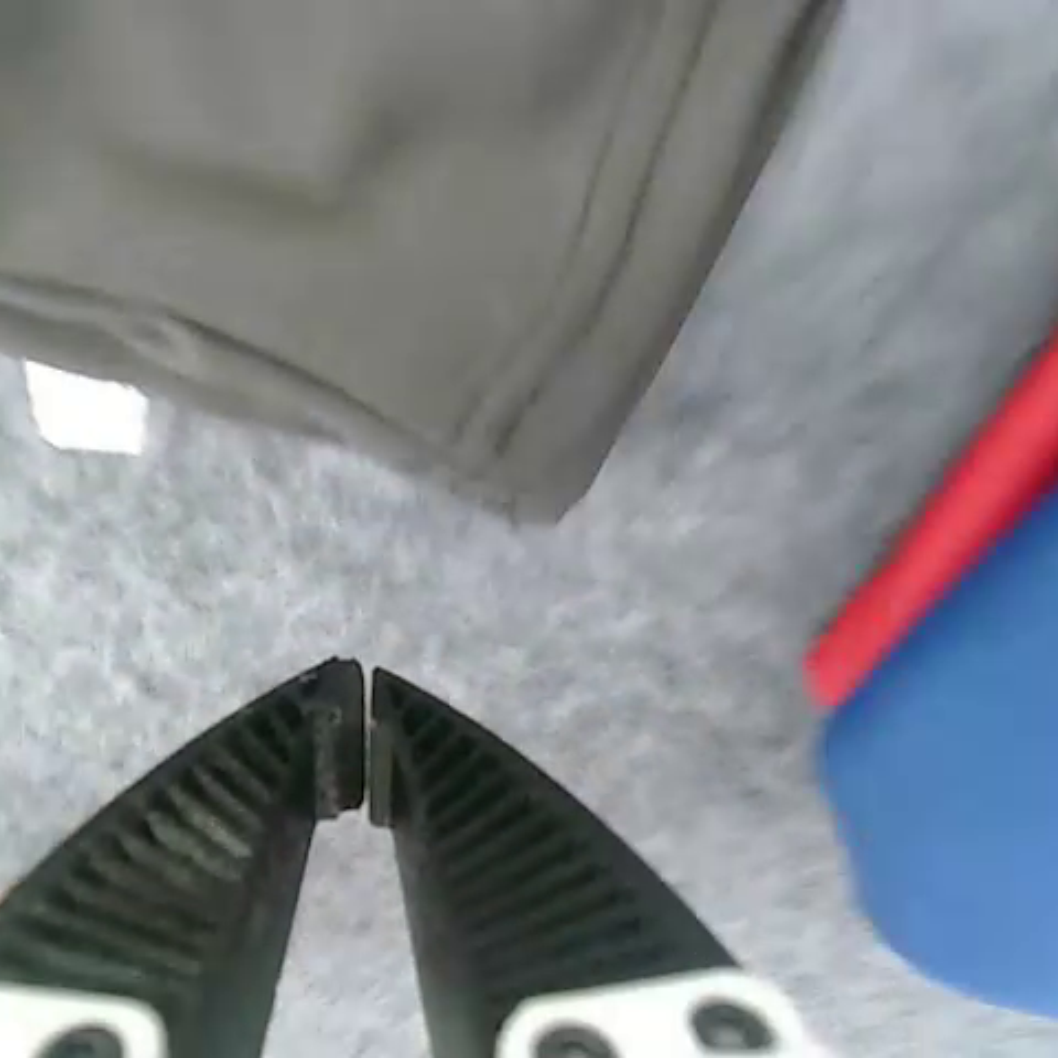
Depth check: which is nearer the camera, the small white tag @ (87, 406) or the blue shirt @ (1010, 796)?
That's the blue shirt.
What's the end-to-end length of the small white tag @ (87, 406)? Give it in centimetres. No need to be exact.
Maybe 2 centimetres.
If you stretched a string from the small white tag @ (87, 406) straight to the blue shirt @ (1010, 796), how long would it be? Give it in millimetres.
Looks like 152 millimetres.
